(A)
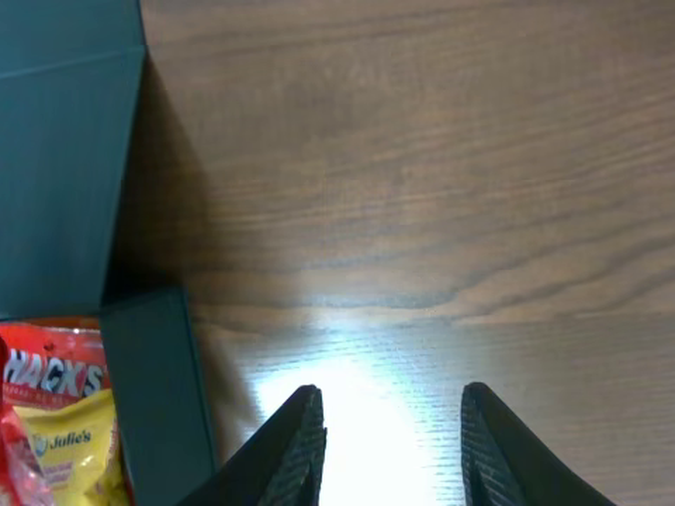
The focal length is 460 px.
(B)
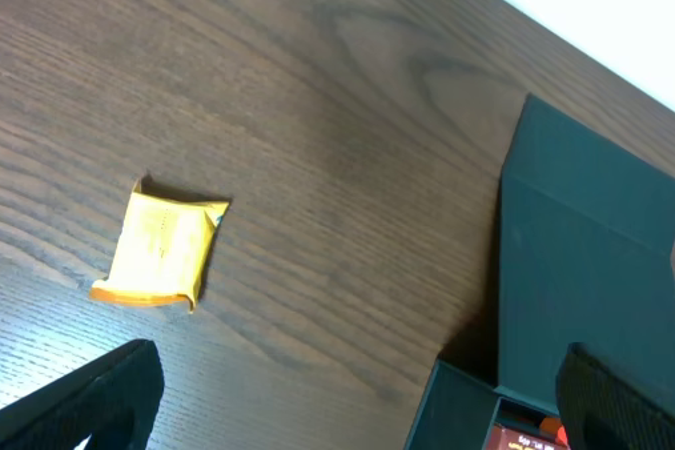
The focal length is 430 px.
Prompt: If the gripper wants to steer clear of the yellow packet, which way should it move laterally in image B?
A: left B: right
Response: B

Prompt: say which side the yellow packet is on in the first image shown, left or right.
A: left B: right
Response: A

